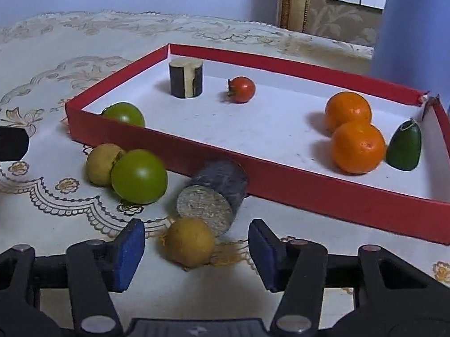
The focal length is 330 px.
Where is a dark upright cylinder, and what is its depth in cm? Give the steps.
Pixel: (186, 77)
Opposite edges: (169, 77), (202, 78)
Span in pixels = √((202 − 169)² + (78 − 77)²) = 33 px
Actual span ≈ 3.3 cm
Distance = focal length × actual span / span in pixels = 330 × 3.3 / 33 = 33.0 cm
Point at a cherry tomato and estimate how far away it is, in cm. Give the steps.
Pixel: (241, 88)
Opposite edges: (240, 103), (242, 76)
Span in pixels = √((242 − 240)² + (103 − 76)²) = 27 px
Actual span ≈ 2.7 cm
Distance = focal length × actual span / span in pixels = 330 × 2.7 / 27 = 33.0 cm
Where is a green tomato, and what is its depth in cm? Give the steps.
Pixel: (124, 114)
Opposite edges: (106, 108), (143, 117)
Span in pixels = √((143 − 106)² + (117 − 108)²) = 38 px
Actual span ≈ 3.1 cm
Distance = focal length × actual span / span in pixels = 330 × 3.1 / 38 = 26.9 cm
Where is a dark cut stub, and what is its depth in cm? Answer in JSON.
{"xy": [214, 195], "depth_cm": 18.0}
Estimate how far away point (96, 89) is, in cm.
29.5
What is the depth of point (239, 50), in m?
0.495
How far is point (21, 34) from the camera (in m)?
0.622
